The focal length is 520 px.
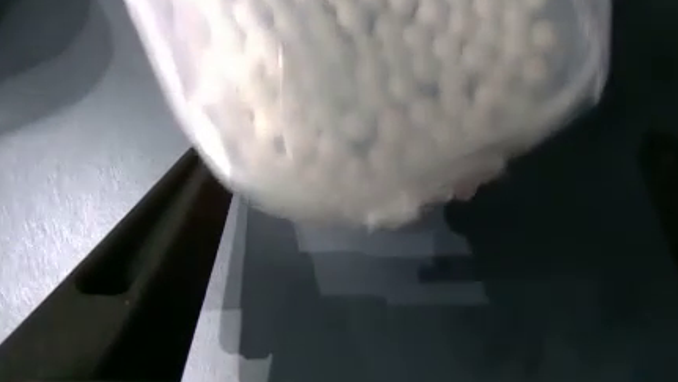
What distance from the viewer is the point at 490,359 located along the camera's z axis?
142mm

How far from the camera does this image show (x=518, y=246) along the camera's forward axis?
5.55 inches

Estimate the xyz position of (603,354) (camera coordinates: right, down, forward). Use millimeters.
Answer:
(74, 46, 140)

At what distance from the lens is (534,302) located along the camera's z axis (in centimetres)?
14.1

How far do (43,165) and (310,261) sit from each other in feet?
0.247

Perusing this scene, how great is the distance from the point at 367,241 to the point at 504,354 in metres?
0.049

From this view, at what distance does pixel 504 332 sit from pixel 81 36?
0.144 meters

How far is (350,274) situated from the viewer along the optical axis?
14.3cm

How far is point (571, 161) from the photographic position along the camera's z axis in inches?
5.53

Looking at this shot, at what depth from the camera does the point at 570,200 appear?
0.140 metres

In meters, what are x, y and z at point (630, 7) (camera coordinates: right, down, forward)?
(0.088, -0.056, 0.145)

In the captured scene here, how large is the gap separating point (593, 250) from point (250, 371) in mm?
101

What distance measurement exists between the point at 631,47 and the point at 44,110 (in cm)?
16.8

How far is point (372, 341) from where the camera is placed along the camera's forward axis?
145mm

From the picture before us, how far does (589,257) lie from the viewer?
140 mm

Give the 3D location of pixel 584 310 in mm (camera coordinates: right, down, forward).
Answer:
(69, 34, 140)

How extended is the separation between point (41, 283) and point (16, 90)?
0.173 ft

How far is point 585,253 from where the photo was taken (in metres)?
0.140
